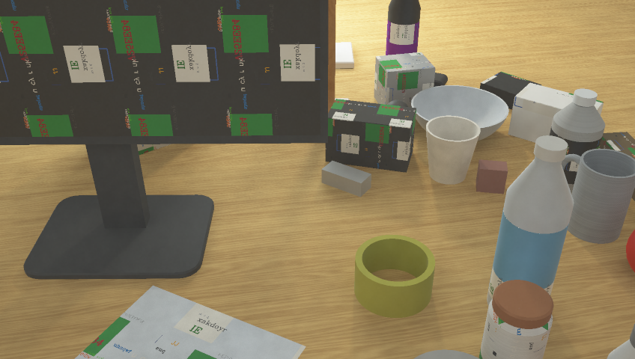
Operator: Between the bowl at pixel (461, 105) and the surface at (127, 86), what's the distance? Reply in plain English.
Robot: The straight-line distance between the bowl at pixel (461, 105) and the surface at (127, 86) is 60.9 centimetres.
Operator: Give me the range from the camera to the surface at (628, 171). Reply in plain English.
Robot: The surface at (628, 171) sits 84.1 centimetres from the camera.
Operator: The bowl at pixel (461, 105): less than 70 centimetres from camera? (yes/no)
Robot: No.
